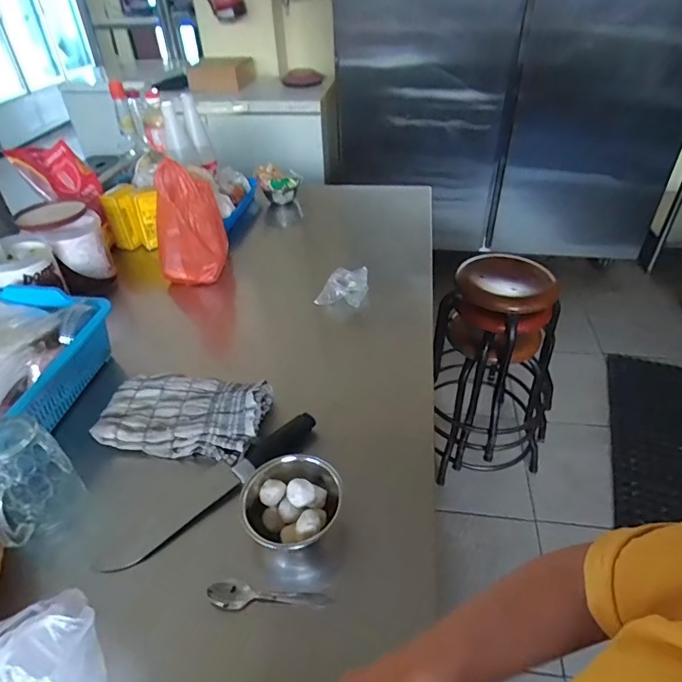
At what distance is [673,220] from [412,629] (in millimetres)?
2309

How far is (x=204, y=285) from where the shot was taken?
95.4 cm

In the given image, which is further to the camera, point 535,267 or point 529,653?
point 535,267

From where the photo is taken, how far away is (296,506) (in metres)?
0.515

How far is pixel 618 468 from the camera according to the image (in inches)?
60.36

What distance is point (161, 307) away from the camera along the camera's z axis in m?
1.158

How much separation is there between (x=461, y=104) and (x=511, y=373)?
5.380 ft

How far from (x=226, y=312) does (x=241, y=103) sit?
1717 millimetres

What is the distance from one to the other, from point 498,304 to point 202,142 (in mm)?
836

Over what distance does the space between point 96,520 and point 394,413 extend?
1298 mm

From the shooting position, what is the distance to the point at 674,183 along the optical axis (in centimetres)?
200.1

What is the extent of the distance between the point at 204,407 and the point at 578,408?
1465 mm

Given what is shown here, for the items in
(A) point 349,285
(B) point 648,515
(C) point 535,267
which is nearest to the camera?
(A) point 349,285

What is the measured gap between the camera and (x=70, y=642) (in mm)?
399

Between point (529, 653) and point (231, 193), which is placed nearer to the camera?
point (529, 653)

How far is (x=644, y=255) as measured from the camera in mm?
2215

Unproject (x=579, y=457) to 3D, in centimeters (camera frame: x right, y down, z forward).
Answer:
(77.6, 37.7, 155.6)

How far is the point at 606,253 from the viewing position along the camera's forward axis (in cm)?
218.1

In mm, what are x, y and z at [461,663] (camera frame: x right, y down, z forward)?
(84, 226, 336)

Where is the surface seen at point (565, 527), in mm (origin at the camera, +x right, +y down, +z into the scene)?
(652, 544, 1393)

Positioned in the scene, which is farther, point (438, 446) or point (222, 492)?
point (438, 446)

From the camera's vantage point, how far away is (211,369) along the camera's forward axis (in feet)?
4.069

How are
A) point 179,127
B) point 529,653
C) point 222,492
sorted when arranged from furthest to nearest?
point 179,127 → point 222,492 → point 529,653
